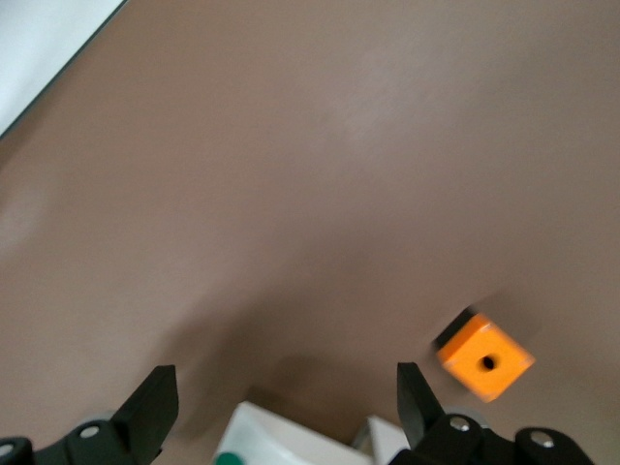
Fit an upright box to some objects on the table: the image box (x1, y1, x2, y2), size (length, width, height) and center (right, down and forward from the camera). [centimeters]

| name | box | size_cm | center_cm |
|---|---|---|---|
| orange block | [437, 314, 535, 402] | [8.8, 8.1, 5.9] | [22.1, 15.6, 48.9] |

